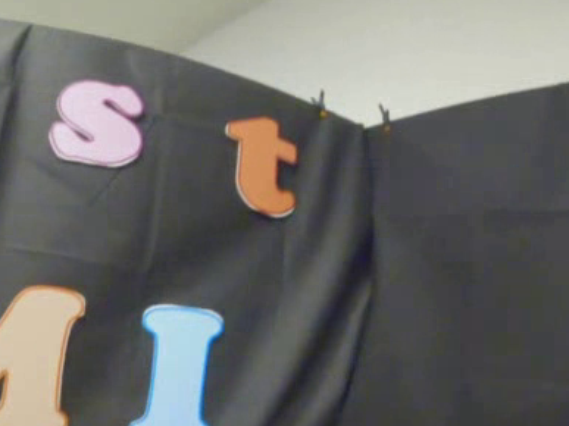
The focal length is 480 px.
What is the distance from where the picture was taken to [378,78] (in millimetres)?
1242

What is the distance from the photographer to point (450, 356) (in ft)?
2.67

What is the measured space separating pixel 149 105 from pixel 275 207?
346 mm

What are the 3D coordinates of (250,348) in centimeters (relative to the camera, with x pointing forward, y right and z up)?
(86.8, -5.7, -28.4)

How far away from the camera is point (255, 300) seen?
35.84 inches

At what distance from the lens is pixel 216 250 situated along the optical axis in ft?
2.98

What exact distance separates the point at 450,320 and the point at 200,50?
1.34 meters

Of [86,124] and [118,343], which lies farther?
[86,124]

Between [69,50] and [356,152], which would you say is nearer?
[69,50]

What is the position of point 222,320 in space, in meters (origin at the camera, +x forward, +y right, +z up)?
(0.856, -0.111, -0.224)

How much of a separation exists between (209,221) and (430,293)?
454 millimetres

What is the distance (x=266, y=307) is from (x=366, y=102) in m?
0.69

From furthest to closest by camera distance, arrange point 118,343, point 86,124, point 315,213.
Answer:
point 315,213 → point 86,124 → point 118,343

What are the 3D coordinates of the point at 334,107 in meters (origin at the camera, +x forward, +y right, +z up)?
(1.342, 0.165, 0.335)

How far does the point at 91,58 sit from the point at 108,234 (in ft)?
1.54

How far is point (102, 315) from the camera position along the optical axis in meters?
0.74

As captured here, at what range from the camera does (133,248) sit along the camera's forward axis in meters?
0.81

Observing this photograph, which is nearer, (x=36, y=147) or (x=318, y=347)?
(x=36, y=147)

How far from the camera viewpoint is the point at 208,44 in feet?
5.55

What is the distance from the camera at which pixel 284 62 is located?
1.52 meters

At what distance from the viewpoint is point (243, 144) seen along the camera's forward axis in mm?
1031

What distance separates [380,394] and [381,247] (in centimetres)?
34.2

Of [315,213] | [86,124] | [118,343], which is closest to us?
[118,343]
